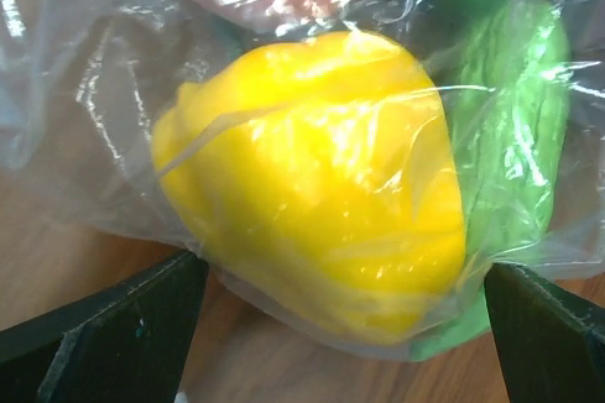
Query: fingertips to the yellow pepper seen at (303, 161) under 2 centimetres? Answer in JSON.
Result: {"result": false}
